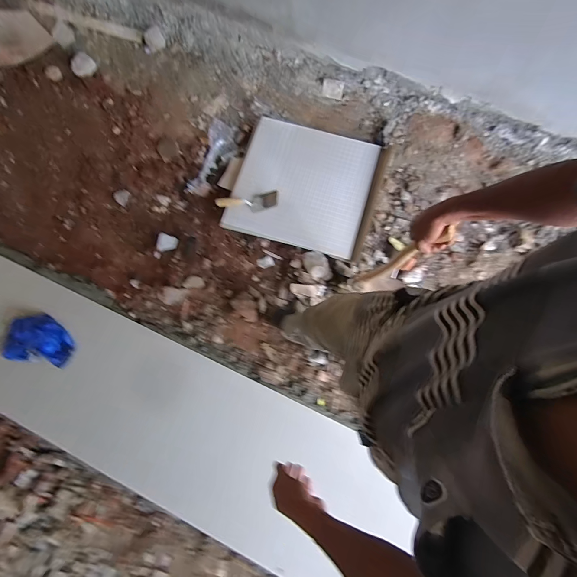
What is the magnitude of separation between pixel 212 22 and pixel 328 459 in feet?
7.189

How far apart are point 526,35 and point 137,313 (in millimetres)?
1797

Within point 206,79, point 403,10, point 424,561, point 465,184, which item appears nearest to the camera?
point 424,561

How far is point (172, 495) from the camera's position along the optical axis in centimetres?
120.8

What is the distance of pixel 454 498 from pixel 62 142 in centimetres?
196.0

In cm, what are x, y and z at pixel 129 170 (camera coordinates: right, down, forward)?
(-77.5, -57.8, 146.7)

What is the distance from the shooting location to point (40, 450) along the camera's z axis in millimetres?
1233

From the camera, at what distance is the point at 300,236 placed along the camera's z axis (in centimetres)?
131.4

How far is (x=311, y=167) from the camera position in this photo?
1.371 m

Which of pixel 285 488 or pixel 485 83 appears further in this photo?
pixel 485 83

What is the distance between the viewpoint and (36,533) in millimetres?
1161

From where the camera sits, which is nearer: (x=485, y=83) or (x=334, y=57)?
(x=485, y=83)

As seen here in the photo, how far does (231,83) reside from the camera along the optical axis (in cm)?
151.0

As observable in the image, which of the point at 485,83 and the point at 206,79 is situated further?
the point at 206,79

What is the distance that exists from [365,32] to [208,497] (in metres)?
2.027

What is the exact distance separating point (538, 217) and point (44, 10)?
2.358 metres

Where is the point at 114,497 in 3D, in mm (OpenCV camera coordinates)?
(-702, 844, 1211)

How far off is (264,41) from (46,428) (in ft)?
6.401

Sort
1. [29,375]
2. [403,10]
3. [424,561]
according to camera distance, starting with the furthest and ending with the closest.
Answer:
[29,375]
[403,10]
[424,561]

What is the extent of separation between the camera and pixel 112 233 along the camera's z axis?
55.61 inches

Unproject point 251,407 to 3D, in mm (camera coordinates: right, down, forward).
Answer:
(-178, 579, 1458)

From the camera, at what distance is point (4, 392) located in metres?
1.189

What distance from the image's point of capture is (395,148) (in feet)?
4.674
